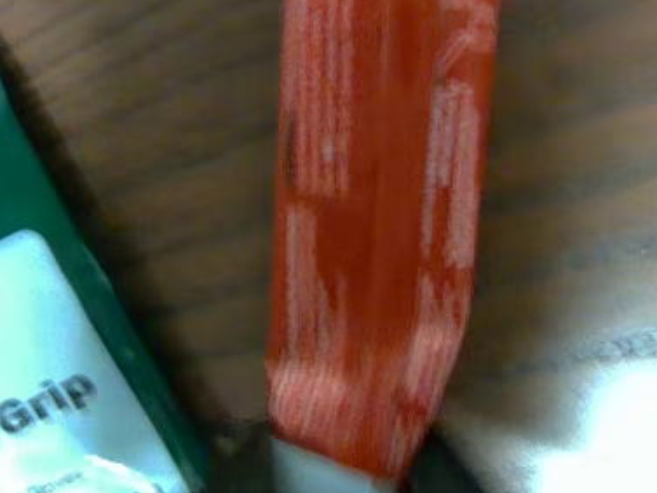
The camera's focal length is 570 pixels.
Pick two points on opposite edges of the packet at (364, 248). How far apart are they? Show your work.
True size ≈ 2.6 cm
Edges: (276, 244), (472, 254)
Size in the image = √((472 - 276)² + (254 - 244)²) = 196 px
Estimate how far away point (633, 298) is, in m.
0.084
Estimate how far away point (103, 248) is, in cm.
9.9
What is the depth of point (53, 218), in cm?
9.2
